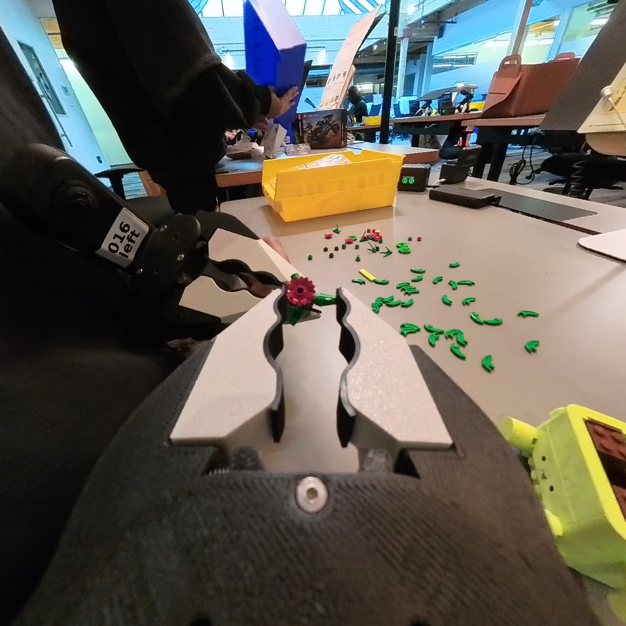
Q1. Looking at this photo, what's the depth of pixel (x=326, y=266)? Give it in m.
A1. Pixel (x=326, y=266) sits about 0.40 metres away.

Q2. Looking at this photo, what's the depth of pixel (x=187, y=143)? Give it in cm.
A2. Its depth is about 71 centimetres.

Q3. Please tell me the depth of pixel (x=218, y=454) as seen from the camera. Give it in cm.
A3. Close to 6 centimetres.

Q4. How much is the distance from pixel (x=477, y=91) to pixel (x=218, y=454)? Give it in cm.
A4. It's about 723 centimetres.

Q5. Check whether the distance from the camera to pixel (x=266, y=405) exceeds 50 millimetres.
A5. yep

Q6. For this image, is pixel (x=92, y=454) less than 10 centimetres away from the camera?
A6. nope

